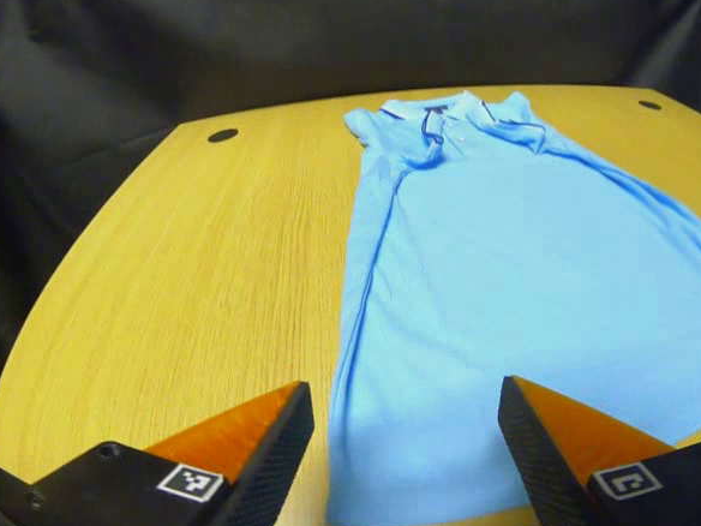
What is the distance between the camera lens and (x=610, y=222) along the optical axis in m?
0.284

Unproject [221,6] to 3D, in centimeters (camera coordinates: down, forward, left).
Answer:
(-47.9, 48.7, 24.3)

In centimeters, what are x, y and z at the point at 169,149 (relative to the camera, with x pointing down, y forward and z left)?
(-20.4, 56.4, 30.8)

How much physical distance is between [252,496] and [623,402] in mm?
205

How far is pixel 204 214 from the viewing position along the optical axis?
15.34 inches

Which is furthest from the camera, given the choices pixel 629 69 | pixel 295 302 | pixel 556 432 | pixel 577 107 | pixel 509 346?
pixel 629 69

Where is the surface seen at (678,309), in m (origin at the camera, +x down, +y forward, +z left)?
(0.046, 0.202, -0.235)

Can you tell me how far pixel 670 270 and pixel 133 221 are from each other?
0.543m

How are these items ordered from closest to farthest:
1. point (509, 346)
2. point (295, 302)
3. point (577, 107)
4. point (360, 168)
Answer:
point (509, 346) → point (295, 302) → point (360, 168) → point (577, 107)

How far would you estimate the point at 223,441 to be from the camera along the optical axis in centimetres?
10.4

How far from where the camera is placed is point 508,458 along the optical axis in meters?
0.166

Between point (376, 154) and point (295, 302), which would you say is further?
point (376, 154)

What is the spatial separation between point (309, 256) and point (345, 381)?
13.3cm

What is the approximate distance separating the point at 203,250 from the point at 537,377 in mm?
298

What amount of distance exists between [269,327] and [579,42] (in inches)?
31.69

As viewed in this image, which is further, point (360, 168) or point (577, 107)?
point (577, 107)

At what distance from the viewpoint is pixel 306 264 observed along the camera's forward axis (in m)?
0.309

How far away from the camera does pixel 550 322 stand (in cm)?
22.5

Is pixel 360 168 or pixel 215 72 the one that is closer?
pixel 360 168

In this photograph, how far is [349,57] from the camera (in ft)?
1.944

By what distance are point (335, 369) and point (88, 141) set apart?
0.730 metres

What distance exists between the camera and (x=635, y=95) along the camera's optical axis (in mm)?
566

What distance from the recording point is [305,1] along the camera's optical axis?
19.73 inches
